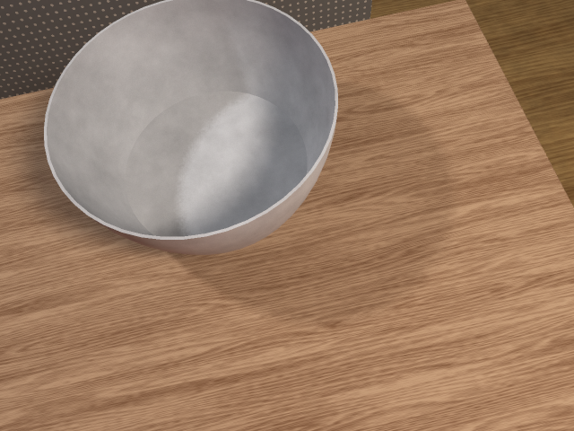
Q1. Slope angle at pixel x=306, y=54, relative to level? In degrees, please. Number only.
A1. 82

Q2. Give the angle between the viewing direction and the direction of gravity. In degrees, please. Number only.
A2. 24

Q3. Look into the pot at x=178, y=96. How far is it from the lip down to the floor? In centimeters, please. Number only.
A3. 11

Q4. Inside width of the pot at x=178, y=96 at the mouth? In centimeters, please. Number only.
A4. 25

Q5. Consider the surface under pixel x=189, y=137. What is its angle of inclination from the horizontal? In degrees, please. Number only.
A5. 0

